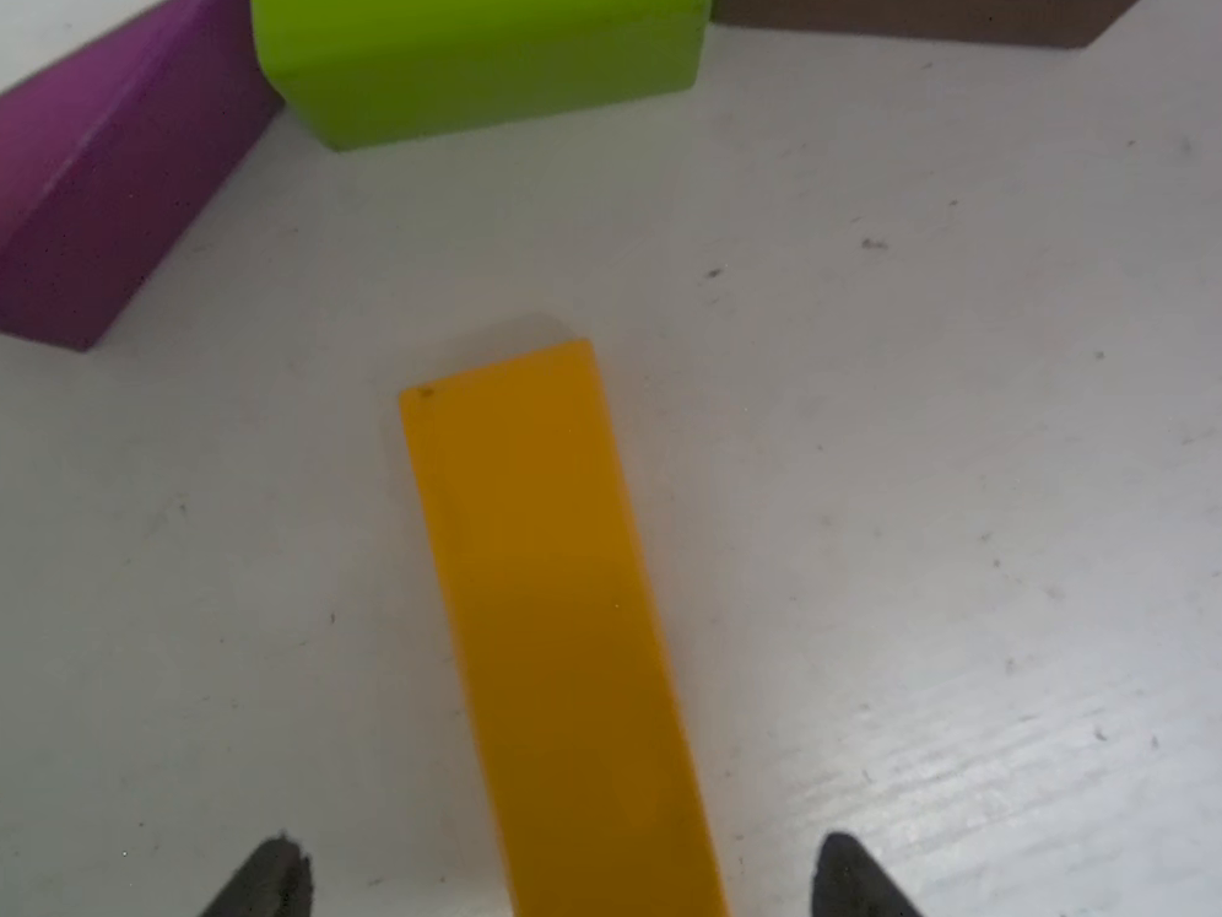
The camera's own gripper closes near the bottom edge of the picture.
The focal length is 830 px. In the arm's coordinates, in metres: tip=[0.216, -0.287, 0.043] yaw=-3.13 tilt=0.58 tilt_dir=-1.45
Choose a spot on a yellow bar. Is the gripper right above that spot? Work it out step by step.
Yellow bar: at (568, 696)
Going straight down, the gripper lands at: (571, 819)
Error right in the picture ≈ 0.000 m
Error up in the picture ≈ 0.016 m
Picture right, in the arm's axes = (cos(yaw), sin(yaw)) = (cos(-3.13), sin(-3.13)) = (-1.000, -0.012)
Picture up, in the arm's axes = (-sin(yaw), cos(yaw)) = (0.012, -1.000)
Move = error right × picture right + error up × picture up = 0.000 × (-1.000, -0.012) + 0.016 × (0.012, -1.000) = (0.000, -0.016) m
Target = tip + move = (0.216, -0.287) + (0.000, -0.016) = (0.216, -0.303) m
Length of the move = √(0.000² + (-0.016)²) = 0.016 m
Lined up (within 0.02 m)? 0.016 < 0.02, so yes
